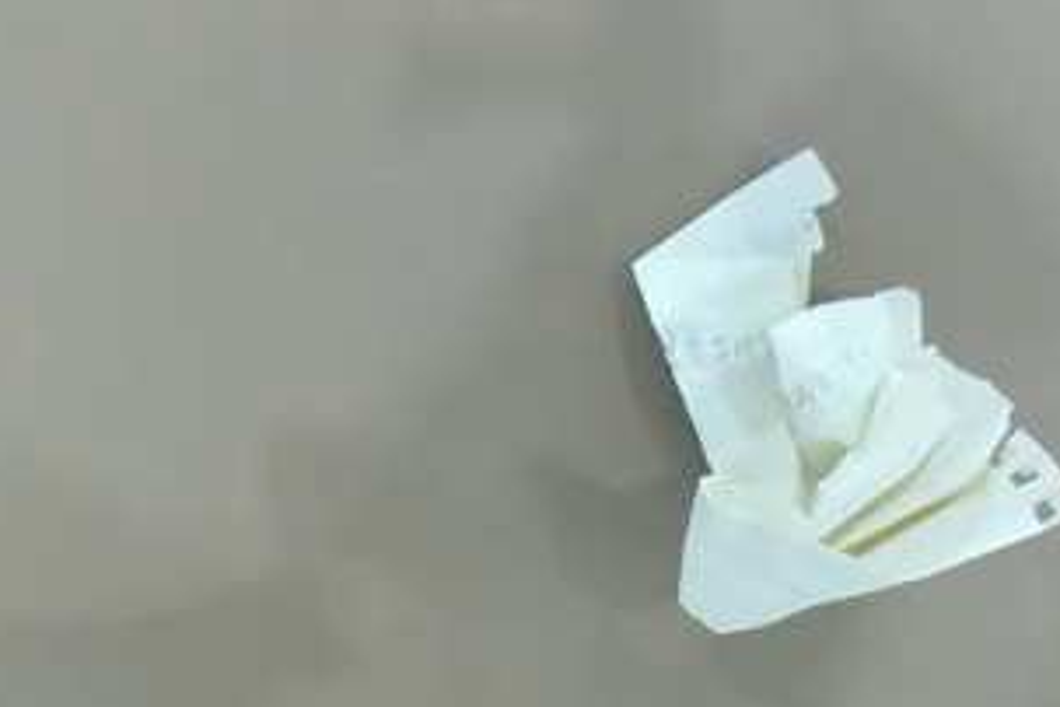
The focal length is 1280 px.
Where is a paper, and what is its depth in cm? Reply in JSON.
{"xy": [872, 467], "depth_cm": 22.8}
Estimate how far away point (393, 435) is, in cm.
24.7
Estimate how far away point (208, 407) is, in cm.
24.3
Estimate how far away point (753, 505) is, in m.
0.238
